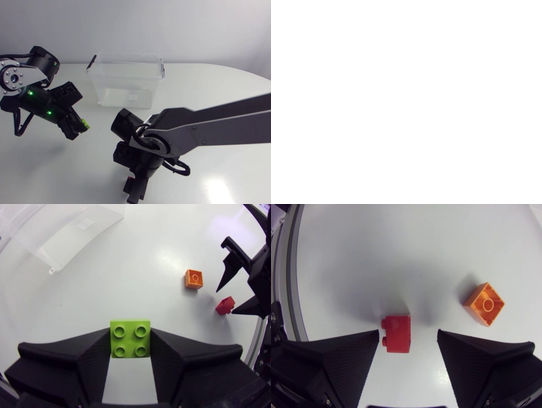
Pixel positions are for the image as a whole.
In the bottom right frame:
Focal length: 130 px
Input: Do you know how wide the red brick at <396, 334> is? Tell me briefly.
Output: It measures about 2.1 centimetres.
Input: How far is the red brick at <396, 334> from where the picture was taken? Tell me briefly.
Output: I'd say 10.2 centimetres.
